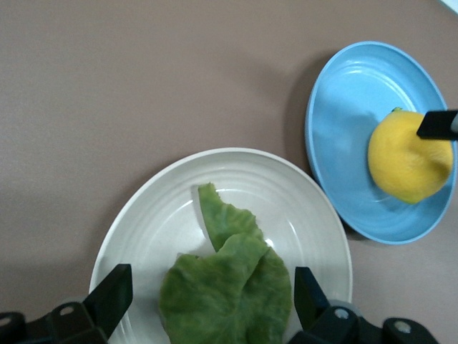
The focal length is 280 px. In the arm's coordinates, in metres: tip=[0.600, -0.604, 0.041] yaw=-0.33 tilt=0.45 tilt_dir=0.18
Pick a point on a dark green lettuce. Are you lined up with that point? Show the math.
Dark green lettuce: at (227, 297)
Spot straight below the gripper: (200, 271)
Offset right in the image ≈ 0.019 m
Offset up in the image ≈ -0.020 m
Image right, in the arm's axes = (cos(yaw), sin(yaw)) = (cos(-0.33), sin(-0.33)) = (0.946, -0.324)
Image up, in the arm's axes = (-sin(yaw), cos(yaw)) = (0.324, 0.946)
Move = offset right · image right + offset up · image up = 0.019 · (0.946, -0.324) + (-0.020) · (0.324, 0.946) = (0.011, -0.025) m
Goal = tip + move = (0.600, -0.604) + (0.011, -0.025) = (0.611, -0.629) m
Distance to move = √(0.011² + (-0.025)²) = 0.027 m
Lined up (within 0.02 m)? 0.027 ≥ 0.02, so no
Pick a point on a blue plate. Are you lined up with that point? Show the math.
Blue plate: at (371, 78)
Spot straight below the gripper: (200, 271)
Offset right in the image ≈ 0.190 m
Offset up in the image ≈ 0.177 m
Image right, in the arm's axes = (cos(yaw), sin(yaw)) = (cos(-0.33), sin(-0.33)) = (0.946, -0.324)
Image up, in the arm's axes = (-sin(yaw), cos(yaw)) = (0.324, 0.946)
Move = offset right · image right + offset up · image up = 0.190 · (0.946, -0.324) + 0.177 · (0.324, 0.946) = (0.237, 0.106) m
Goal = tip + move = (0.600, -0.604) + (0.237, 0.106) = (0.837, -0.498) m
Distance to move = √(0.237² + 0.106²) = 0.260 m
Lined up (within 0.02 m)? 0.260 ≥ 0.02, so no
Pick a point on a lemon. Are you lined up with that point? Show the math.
Lemon: at (411, 166)
Spot straight below the gripper: (200, 271)
Offset right in the image ≈ 0.172 m
Offset up in the image ≈ 0.074 m
Image right, in the arm's axes = (cos(yaw), sin(yaw)) = (cos(-0.33), sin(-0.33)) = (0.946, -0.324)
Image up, in the arm's axes = (-sin(yaw), cos(yaw)) = (0.324, 0.946)
Move = offset right · image right + offset up · image up = 0.172 · (0.946, -0.324) + 0.074 · (0.324, 0.946) = (0.187, 0.014) m
Goal = tip + move = (0.600, -0.604) + (0.187, 0.014) = (0.787, -0.590) m
Distance to move = √(0.187² + 0.014²) = 0.188 m
Lined up (within 0.02 m)? 0.188 ≥ 0.02, so no
